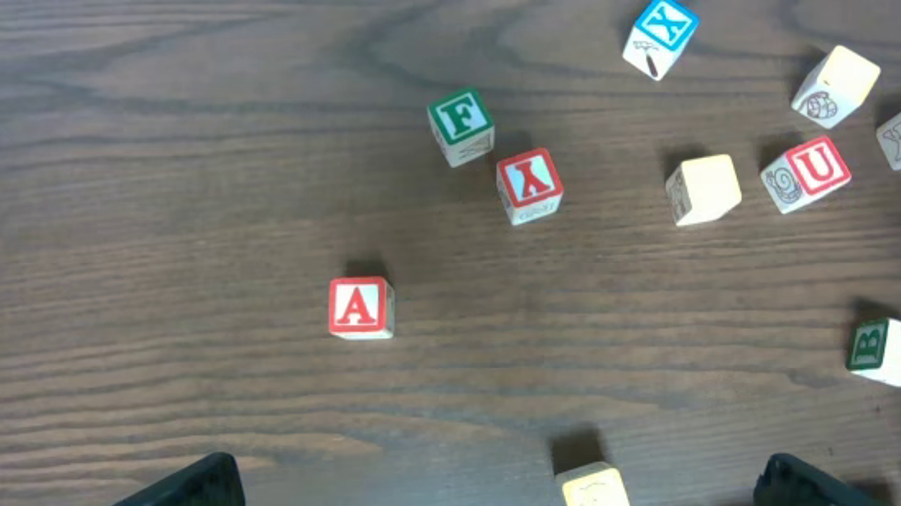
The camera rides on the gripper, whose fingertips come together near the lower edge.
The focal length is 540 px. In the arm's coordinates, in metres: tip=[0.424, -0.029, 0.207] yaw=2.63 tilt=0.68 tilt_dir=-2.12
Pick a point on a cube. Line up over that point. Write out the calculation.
Cube: at (357, 308)
Where the gripper would land: (481, 438)
Error right in the image ≈ -0.068 m
Error up in the image ≈ 0.068 m
Image right, in the arm's axes = (cos(yaw), sin(yaw)) = (cos(2.63), sin(2.63)) = (-0.872, 0.490)
Image up, in the arm's axes = (-sin(yaw), cos(yaw)) = (-0.490, -0.872)
Move = error right × image right + error up × image up = -0.068 × (-0.872, 0.490) + 0.068 × (-0.490, -0.872) = (0.026, -0.093) m
New position = tip + move = (0.424, -0.029) + (0.026, -0.093) = (0.450, -0.122) m
Length of the move = √(0.026² + (-0.093)²) = 0.097 m
Lined up before the move (within 0.02 m)? 0.097 ≥ 0.02, so no
